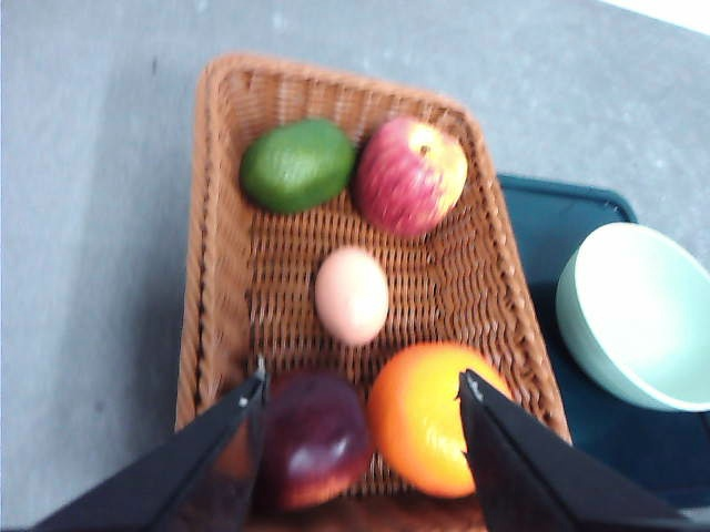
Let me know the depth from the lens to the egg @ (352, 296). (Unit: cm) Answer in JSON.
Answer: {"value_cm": 28.6}
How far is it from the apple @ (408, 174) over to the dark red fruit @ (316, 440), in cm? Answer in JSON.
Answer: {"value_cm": 16.5}
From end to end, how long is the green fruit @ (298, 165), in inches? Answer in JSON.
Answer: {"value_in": 2.9}
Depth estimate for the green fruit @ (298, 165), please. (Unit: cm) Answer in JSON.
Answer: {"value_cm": 29.9}
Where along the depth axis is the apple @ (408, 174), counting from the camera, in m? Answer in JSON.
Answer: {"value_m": 0.307}
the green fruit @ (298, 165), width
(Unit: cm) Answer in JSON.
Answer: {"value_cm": 5.2}
